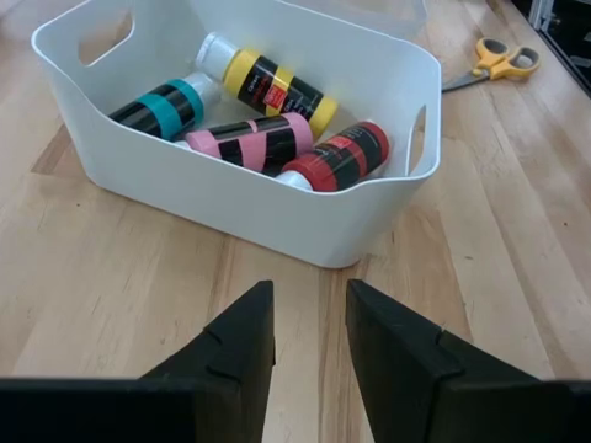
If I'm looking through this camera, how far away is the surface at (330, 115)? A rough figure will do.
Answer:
27 centimetres
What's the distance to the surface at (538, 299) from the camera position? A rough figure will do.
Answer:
25 centimetres
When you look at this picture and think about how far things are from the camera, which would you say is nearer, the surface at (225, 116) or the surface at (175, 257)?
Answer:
the surface at (175, 257)
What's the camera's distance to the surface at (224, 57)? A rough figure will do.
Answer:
26 centimetres
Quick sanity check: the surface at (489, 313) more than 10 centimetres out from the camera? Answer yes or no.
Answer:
yes
